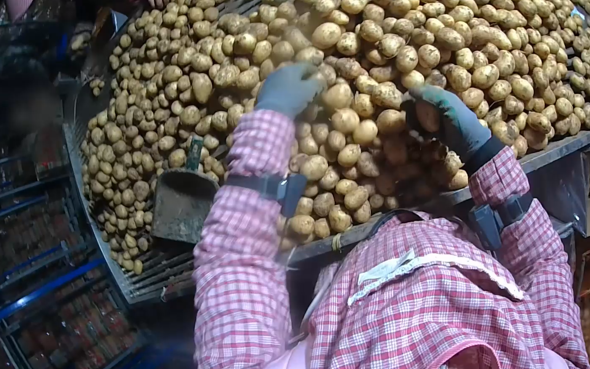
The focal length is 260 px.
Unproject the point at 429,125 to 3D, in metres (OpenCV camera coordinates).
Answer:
(0.210, -0.100, 0.364)

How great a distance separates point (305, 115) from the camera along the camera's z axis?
0.51 metres

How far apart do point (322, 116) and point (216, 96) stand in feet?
0.88

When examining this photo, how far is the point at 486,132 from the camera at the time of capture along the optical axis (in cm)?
30.2

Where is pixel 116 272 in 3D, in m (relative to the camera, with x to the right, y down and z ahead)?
(-0.847, 0.381, 0.954)

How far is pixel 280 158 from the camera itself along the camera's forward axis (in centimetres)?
36.5

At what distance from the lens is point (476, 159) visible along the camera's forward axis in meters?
0.33

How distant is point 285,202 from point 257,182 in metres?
0.06

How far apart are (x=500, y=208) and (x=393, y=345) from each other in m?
0.28

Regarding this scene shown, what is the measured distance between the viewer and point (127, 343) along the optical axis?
279.3cm

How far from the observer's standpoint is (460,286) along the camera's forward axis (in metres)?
0.16

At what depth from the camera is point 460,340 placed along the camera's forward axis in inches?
4.85

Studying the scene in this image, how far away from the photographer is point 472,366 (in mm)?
124

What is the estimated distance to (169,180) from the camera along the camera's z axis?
2.101ft

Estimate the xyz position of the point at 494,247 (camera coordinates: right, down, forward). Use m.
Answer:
(0.296, 0.078, 0.289)
